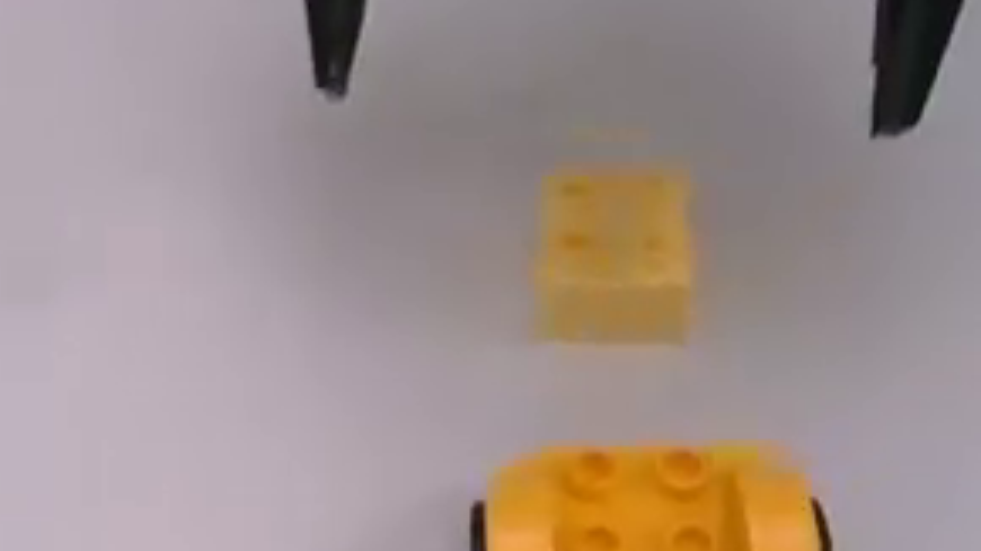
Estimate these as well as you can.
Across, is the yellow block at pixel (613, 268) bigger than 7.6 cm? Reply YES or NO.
NO
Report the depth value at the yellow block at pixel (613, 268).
28.0 cm from the camera.
